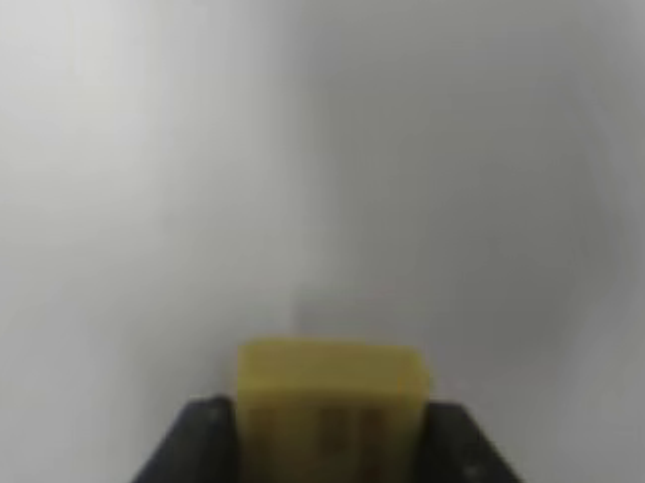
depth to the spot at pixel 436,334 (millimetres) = 150
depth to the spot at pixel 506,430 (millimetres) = 155
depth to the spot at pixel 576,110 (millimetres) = 141
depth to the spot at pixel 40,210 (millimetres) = 142
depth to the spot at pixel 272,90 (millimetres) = 138
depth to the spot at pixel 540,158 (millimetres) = 143
